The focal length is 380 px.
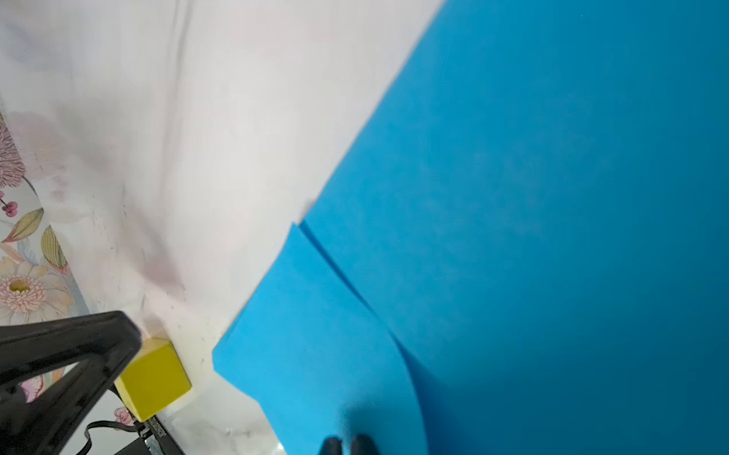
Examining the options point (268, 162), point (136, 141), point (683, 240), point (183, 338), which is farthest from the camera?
point (183, 338)

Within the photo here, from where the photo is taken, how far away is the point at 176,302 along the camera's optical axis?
174mm

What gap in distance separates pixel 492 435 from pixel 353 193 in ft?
0.144

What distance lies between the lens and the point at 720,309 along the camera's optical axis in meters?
0.038

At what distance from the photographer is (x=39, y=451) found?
0.129 m

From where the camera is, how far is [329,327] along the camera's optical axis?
0.084 m

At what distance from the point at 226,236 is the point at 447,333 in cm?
7.1

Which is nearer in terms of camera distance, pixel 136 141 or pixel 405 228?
pixel 405 228

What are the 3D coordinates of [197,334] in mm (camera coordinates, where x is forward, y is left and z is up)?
(167, 76, -45)

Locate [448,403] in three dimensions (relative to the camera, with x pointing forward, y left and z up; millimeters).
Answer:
(68, -15, -29)

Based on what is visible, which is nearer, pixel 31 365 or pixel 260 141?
pixel 260 141

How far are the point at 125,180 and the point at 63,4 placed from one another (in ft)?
0.211

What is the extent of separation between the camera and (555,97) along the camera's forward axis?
0.041 metres

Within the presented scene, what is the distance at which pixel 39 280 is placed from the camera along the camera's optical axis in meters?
0.553

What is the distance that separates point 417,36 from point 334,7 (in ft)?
0.047

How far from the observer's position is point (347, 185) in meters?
0.066

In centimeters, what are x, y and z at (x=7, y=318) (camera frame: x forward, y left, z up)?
(53.0, 52.7, -12.7)

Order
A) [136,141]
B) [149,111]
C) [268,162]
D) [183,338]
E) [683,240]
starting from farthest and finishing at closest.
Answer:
[183,338] > [136,141] > [149,111] > [268,162] > [683,240]

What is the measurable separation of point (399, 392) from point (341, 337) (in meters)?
0.016

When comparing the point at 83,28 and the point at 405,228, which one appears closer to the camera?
the point at 405,228

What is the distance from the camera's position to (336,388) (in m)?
0.092

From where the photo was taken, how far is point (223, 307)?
131mm

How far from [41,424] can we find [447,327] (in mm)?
163
